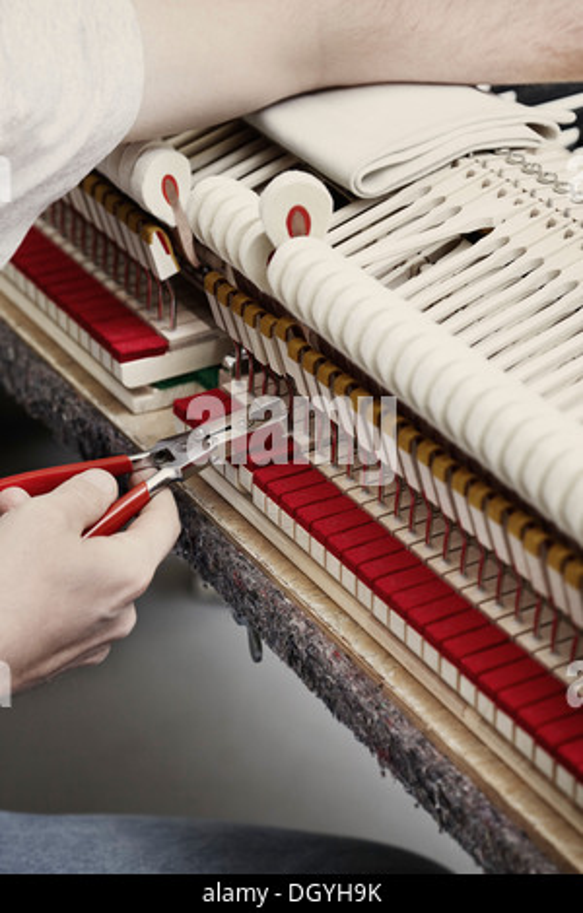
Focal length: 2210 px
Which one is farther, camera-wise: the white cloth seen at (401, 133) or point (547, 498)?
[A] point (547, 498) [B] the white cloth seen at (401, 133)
[B]

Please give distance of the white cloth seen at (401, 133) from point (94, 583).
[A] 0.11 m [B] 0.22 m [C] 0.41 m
[C]

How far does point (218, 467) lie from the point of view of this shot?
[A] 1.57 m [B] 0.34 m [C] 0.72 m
[A]

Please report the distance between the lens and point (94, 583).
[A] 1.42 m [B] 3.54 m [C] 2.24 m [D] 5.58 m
[A]

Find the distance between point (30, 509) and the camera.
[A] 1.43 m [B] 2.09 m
[A]

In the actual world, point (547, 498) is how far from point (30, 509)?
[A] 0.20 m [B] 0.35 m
[B]

